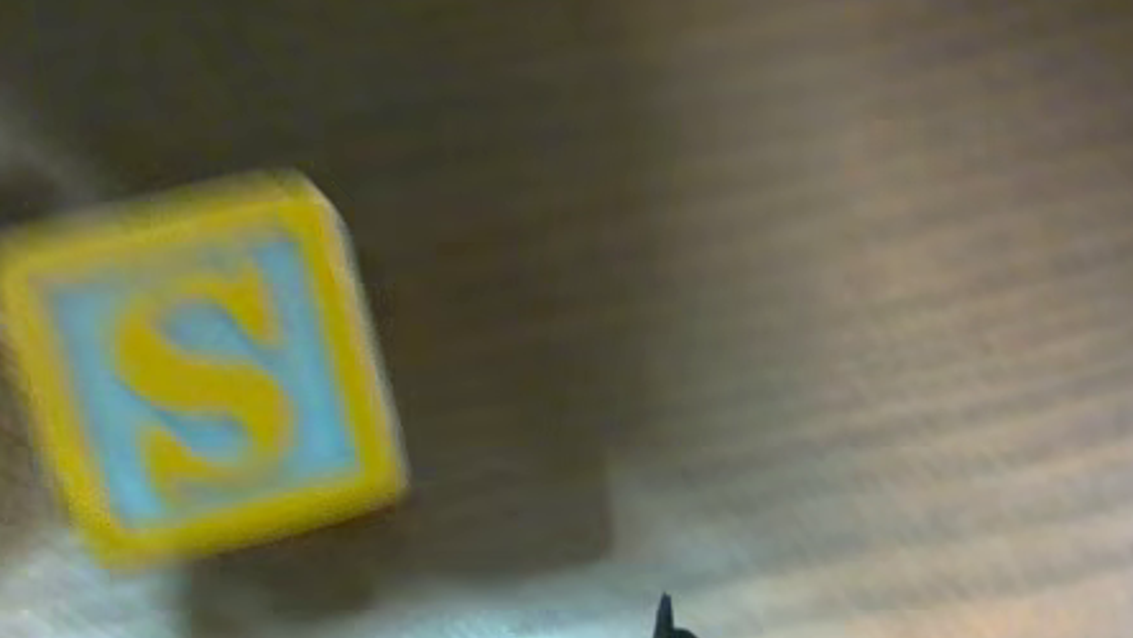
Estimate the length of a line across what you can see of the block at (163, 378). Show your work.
Real size ≈ 3.1 cm
Edges: (28, 415), (368, 323)
Apparent size = √((368 - 28)² + (415 - 323)²) = 352 px
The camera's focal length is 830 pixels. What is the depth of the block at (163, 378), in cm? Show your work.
Depth = focal length · real size / apparent size = 830 · 3.1 / 352 = 7.3 cm
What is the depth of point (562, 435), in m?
0.11
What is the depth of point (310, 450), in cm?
7.6
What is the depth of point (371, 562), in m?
0.11
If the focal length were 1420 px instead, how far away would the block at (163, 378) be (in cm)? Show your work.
Depth = focal length · real size / apparent size = 1420 · 3.1 / 352 = 12.5 cm
